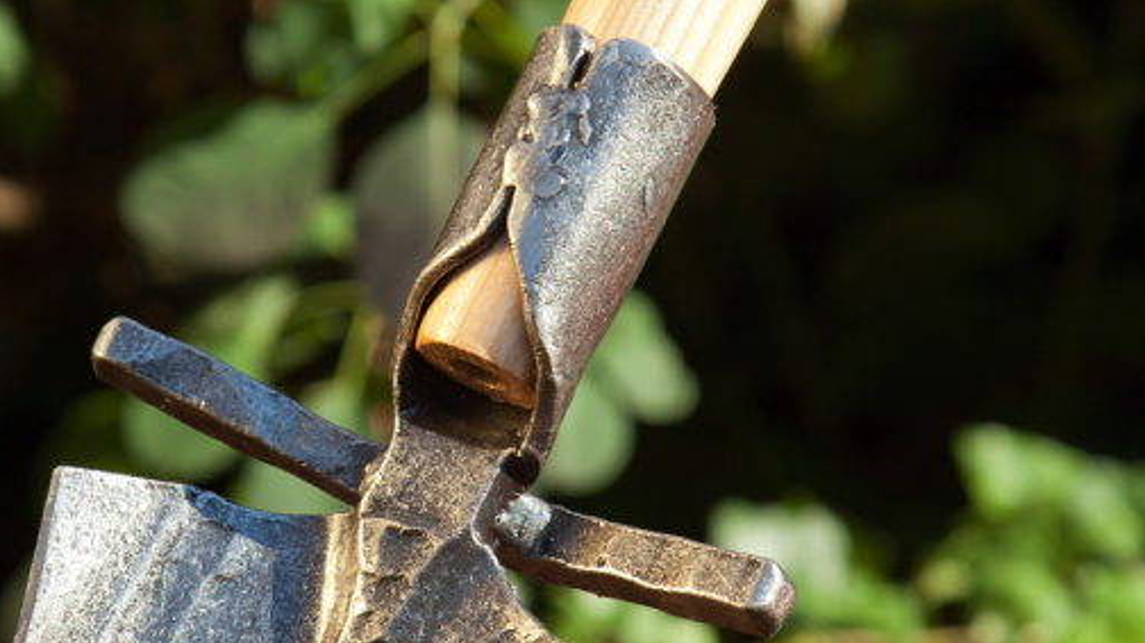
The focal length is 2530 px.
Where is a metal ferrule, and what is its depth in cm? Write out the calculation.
Pixel: (560, 223)
Edges: (469, 437), (637, 42)
Apparent size = sqrt((637 - 469)^2 + (437 - 42)^2) = 429 px
Physical size ≈ 9.5 cm
Depth = focal length * physical size / apparent size = 2530 * 9.5 / 429 = 56.0 cm
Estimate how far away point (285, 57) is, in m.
0.921
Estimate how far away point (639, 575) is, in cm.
56.0
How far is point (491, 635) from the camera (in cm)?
55.6
